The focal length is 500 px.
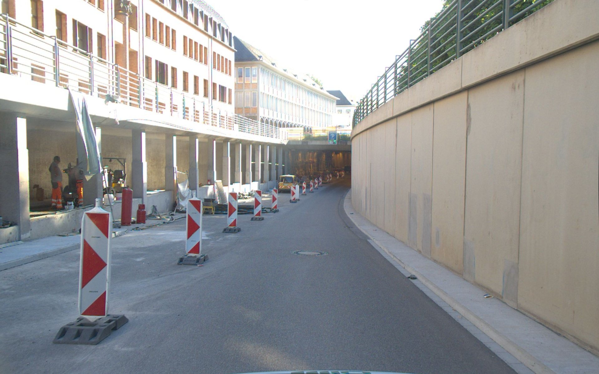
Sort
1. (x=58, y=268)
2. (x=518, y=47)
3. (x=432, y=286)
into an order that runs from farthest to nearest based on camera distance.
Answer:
1. (x=58, y=268)
2. (x=432, y=286)
3. (x=518, y=47)

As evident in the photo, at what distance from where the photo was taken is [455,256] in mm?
8463

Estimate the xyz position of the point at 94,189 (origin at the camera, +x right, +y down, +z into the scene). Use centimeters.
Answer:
(-640, 18, 1541)

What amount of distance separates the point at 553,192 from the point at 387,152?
10548 millimetres

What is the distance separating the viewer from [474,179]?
7.58m

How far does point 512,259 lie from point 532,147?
1389 mm

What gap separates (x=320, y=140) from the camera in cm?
6213

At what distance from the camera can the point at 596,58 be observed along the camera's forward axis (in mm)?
4497

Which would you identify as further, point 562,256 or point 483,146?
point 483,146

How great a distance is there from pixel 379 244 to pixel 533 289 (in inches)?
290

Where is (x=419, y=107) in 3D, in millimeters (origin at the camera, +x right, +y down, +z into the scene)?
(2534, -1600, 11051)

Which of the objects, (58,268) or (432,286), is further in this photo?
(58,268)

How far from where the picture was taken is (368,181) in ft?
68.8

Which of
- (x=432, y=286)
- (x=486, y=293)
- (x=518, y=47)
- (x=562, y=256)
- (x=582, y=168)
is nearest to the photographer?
(x=582, y=168)

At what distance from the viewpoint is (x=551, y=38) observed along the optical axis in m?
5.13

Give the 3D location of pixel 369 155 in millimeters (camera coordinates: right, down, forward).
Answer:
(2689, -1146, 20928)

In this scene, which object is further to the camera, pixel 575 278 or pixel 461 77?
pixel 461 77

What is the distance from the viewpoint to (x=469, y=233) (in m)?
7.78

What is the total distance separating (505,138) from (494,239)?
1.32 meters

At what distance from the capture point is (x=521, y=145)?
5.98 meters

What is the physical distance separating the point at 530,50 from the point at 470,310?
291cm

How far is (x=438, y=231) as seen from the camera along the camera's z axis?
952cm

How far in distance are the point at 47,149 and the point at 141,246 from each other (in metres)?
12.6
